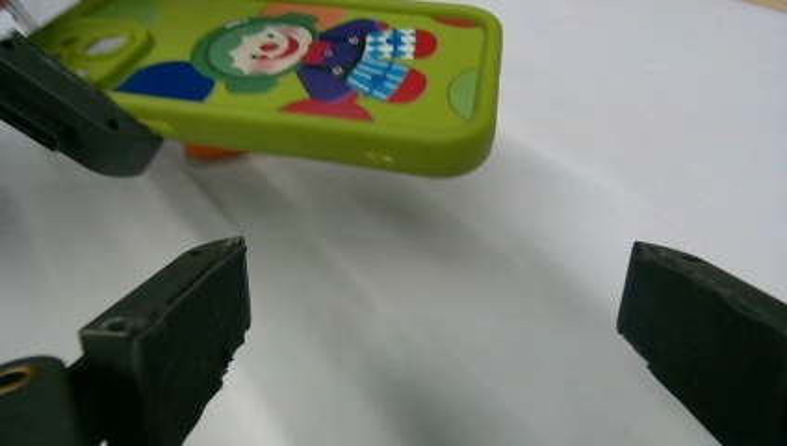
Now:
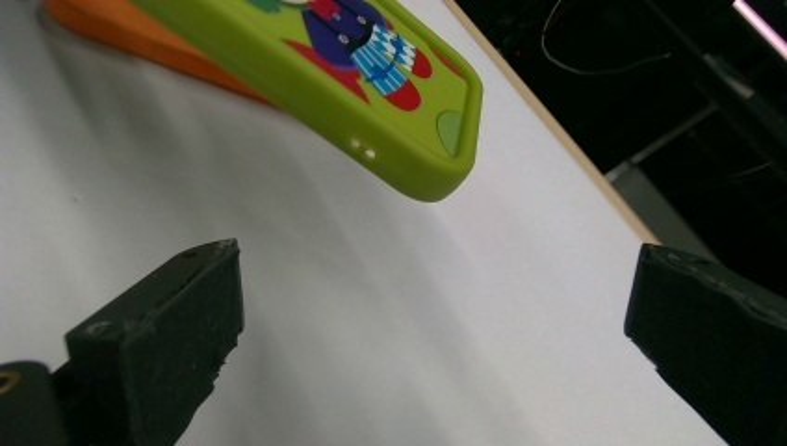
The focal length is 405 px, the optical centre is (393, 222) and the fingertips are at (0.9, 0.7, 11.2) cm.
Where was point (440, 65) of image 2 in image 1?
[448, 29]
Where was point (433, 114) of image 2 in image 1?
[443, 87]
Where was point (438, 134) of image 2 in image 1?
[451, 105]
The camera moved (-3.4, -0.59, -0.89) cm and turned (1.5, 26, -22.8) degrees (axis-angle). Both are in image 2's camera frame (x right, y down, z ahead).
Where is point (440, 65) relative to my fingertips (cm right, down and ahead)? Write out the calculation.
In image 1: (448, 29)
Lens distortion: small
Without the rotation = (448, 29) rotated by (-1.5, -26, 22.8) degrees = (335, 41)
Disparity in x = 335 − 440 = -105 px
Pixels from centre = 335 − 393 = -58 px
Depth = (focal length × move right − pixels from centre × move ahead) ÷ disparity = (405 × (-3.4) − (-58) × (-0.89)) ÷ (-105) = (-1377 − 51.62) ÷ (-105) = -1428.62 ÷ (-105) = 13.6 cm
Right of the camera = (x − centre x) × depth ÷ focal length = (440 − 393) × 13.6 ÷ 405 = 1.6 cm
Down from the camera = (y − centre y) × depth ÷ focal length = (65 − 222) × 13.6 ÷ 405 = -5.3 cm
From the fingertips = (right, down, depth) − fingertips = (1.6, -5.3, 13.6) − (0.9, 0.7, 11.2) = (0.7, -6.0, 2.4) cm
Between the fingers? no
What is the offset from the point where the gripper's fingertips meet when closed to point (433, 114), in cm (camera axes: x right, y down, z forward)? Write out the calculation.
In image 1: (443, 87)
Lens distortion: small
Without the rotation = (443, 87) rotated by (-1.5, -26, 22.8) degrees = (308, 89)
Disparity in x = 308 − 433 = -125 px
Pixels from centre = 308 − 393 = -85 px
Depth = (focal length × move right − pixels from centre × move ahead) ÷ disparity = (405 × (-3.4) − (-85) × (-0.89)) ÷ (-125) = (-1377 − 75.65) ÷ (-125) = -1452.65 ÷ (-125) = 11.6 cm
Right of the camera = (x − centre x) × depth ÷ focal length = (433 − 393) × 11.6 ÷ 405 = 1.1 cm
Down from the camera = (y − centre y) × depth ÷ focal length = (114 − 222) × 11.6 ÷ 405 = -3.1 cm
From the fingertips = (right, down, depth) − fingertips = (1.1, -3.1, 11.6) − (0.9, 0.7, 11.2) = (0.2, -3.8, 0.4) cm
Between the fingers? no
